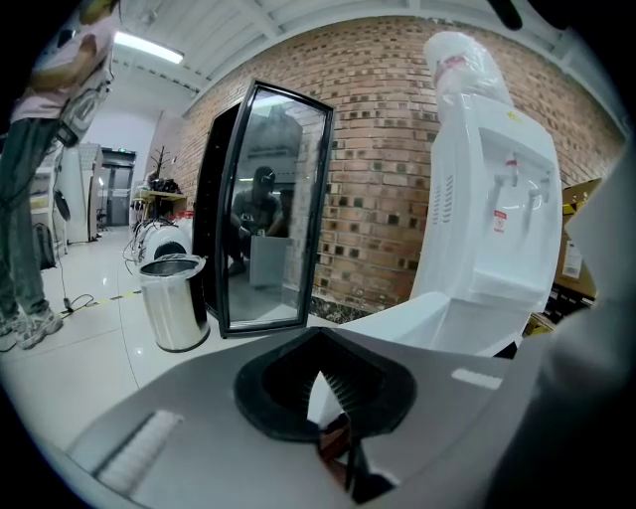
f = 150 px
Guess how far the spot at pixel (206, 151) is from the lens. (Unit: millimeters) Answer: 559 mm.
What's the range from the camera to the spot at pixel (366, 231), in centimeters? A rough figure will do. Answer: 66 cm.
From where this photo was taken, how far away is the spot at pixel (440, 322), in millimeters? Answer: 235 mm.
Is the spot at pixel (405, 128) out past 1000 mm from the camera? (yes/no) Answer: No.
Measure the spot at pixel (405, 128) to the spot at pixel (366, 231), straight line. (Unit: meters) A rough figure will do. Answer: 0.53 m.
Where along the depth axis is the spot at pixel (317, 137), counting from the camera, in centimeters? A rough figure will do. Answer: 53 cm.
